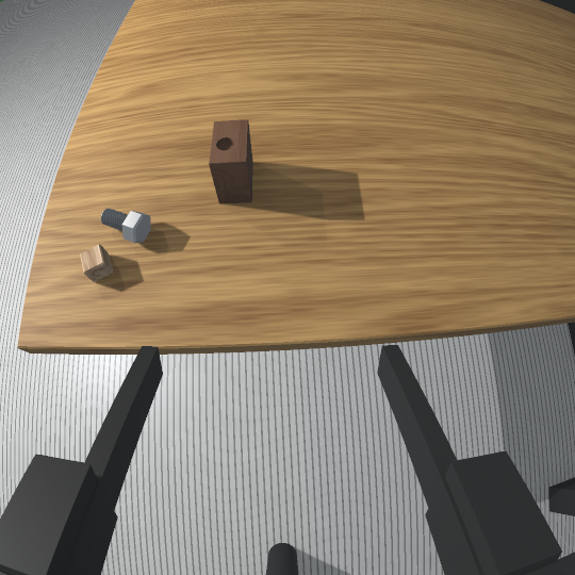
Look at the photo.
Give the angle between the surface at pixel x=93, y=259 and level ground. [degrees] 0
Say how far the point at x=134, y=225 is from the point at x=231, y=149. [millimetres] 126
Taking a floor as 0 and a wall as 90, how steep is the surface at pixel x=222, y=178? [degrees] 90
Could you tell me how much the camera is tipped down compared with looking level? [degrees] 68
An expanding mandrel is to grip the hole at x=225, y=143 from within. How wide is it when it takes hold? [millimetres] 18
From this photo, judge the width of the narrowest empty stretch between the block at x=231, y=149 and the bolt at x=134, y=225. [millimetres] 77
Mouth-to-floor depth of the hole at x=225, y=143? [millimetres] 7
